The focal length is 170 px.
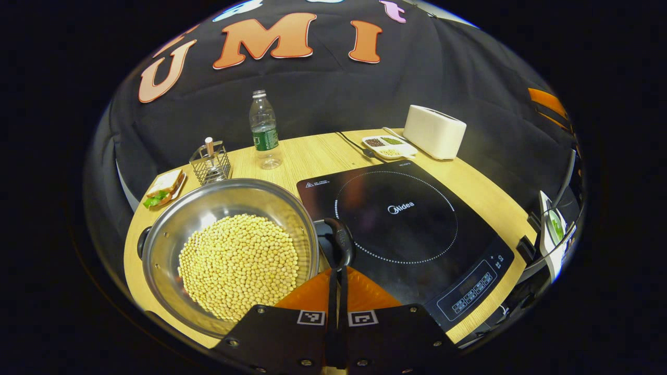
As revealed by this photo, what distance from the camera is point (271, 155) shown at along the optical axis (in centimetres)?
38.2

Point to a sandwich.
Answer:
[165, 188]

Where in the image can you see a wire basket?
(210, 164)

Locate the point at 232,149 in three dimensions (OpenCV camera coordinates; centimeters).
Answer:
(-40.9, -18.7, 56.5)

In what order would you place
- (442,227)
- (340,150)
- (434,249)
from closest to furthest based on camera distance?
(434,249) → (442,227) → (340,150)

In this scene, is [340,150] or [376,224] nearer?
[376,224]

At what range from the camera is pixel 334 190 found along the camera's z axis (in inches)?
10.08

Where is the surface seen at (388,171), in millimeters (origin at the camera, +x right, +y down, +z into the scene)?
(105, -39, 300)

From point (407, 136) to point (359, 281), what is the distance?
577mm

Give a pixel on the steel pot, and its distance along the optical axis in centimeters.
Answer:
[229, 250], 18.3 centimeters

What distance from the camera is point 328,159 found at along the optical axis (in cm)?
42.9

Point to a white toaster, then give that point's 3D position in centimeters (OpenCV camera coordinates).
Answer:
(433, 131), at (30.1, -19.9, 40.6)

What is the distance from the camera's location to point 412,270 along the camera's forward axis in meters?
0.15

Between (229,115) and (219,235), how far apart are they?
0.52 meters

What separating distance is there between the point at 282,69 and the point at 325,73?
167 millimetres

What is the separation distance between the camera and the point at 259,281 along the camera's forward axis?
0.16 metres

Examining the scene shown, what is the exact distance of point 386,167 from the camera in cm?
31.2

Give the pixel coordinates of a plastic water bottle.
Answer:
(264, 130)

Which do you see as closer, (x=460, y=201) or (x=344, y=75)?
(x=460, y=201)

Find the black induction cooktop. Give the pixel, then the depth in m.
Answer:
(401,219), 0.211 m

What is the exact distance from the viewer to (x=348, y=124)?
67.6 cm

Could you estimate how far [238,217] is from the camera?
0.749 feet

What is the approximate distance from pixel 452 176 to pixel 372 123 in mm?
478
